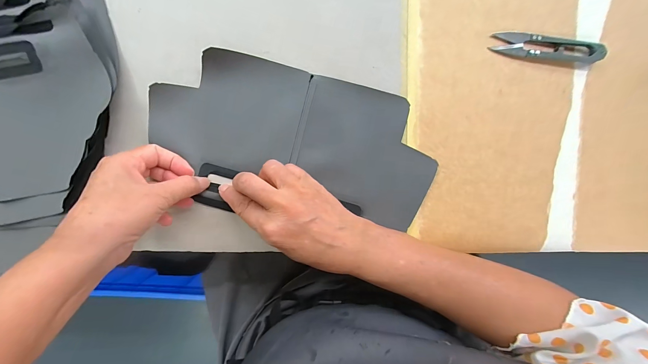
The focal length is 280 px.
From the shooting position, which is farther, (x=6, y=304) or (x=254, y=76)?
(x=254, y=76)

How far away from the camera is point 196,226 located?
1.005ft

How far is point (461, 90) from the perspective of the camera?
0.929 ft

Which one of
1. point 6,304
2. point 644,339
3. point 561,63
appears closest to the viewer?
point 6,304

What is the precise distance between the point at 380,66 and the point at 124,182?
0.852 feet

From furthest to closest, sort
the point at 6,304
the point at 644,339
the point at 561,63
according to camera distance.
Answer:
the point at 561,63, the point at 644,339, the point at 6,304

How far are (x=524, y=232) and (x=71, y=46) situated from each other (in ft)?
1.63

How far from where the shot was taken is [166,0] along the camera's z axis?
0.29m

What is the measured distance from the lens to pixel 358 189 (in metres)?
0.30

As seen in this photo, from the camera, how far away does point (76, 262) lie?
0.623 ft

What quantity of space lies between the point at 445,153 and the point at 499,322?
0.16m

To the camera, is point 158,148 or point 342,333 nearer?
point 342,333

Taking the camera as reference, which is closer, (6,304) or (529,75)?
(6,304)

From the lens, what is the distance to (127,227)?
8.51 inches

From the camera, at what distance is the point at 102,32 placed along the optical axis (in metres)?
0.28

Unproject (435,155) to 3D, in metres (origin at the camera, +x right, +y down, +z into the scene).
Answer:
(0.117, -0.028, 0.292)

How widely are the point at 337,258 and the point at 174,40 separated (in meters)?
0.28

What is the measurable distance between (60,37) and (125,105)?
3.03 inches

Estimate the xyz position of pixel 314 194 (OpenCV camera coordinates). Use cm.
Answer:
(-0.9, 1.2, 26.4)

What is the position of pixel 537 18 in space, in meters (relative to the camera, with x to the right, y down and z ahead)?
(0.210, -0.160, 0.273)

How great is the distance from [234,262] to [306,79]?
291mm

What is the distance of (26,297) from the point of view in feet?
0.56

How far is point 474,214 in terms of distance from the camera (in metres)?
0.29
